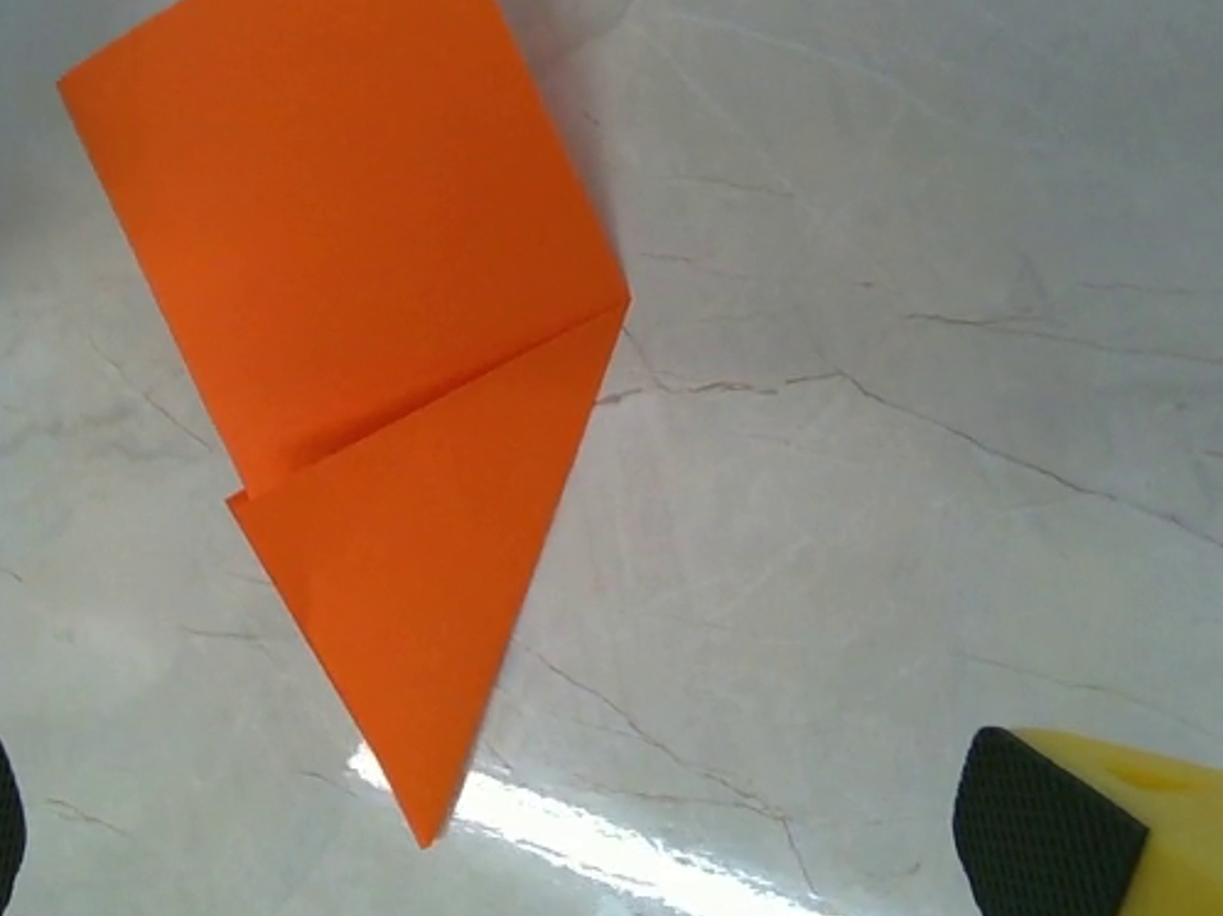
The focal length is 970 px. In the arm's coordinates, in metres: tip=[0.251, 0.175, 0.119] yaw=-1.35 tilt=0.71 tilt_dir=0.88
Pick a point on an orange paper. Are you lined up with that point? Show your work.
Orange paper: pixel (354, 212)
Going straight down, the gripper lands at: (746, 632)
Error right in the picture ≈ -0.071 m
Error up in the picture ≈ 0.088 m
Picture right, in the arm's axes = (cos(yaw), sin(yaw)) = (cos(-1.35), sin(-1.35)) = (0.219, -0.976)
Picture up, in the arm's axes = (-sin(yaw), cos(yaw)) = (0.976, 0.219)
Move = error right × picture right + error up × picture up = -0.071 × (0.219, -0.976) + 0.088 × (0.976, 0.219) = (0.070, 0.089) m
Target = tip + move = (0.251, 0.175) + (0.070, 0.089) = (0.321, 0.264) m
Length of the move = √(0.070² + 0.089²) = 0.113 m
Lined up (within 0.02 m)? 0.113 ≥ 0.02, so no
